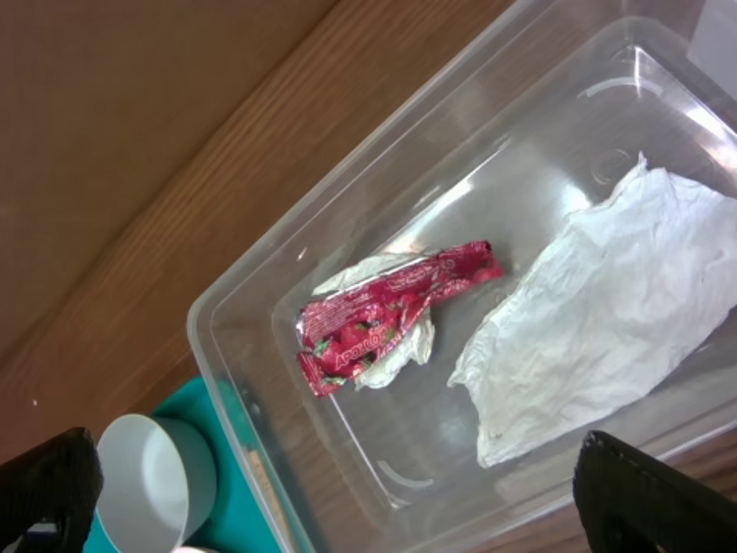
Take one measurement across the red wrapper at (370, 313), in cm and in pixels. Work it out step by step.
Physical size ≈ 13.4 cm
Opposite edges: (298, 362), (480, 241)
Apparent size = √((480 − 298)² + (362 − 241)²) = 219 px
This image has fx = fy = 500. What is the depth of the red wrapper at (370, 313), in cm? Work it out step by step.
Distance = focal length × physical size / apparent size = 500 × 13.4 / 219 = 30.6 cm
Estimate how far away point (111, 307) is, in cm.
52.2
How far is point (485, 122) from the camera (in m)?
0.316
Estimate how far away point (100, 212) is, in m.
0.481
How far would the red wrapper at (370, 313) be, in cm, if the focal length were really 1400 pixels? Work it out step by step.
Distance = focal length × physical size / apparent size = 1400 × 13.4 / 219 = 85.7 cm
